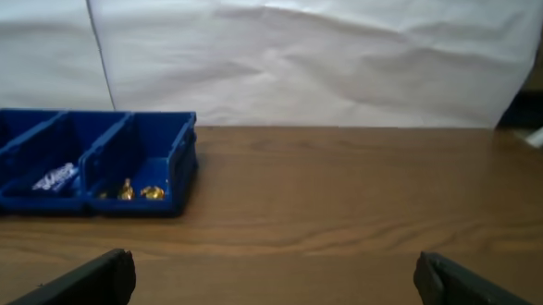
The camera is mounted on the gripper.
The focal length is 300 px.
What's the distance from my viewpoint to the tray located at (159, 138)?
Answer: 48.0 cm
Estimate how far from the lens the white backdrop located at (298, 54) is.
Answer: 52.4 cm
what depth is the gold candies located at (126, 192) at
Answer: 40.6 cm
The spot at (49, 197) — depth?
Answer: 37.2 cm
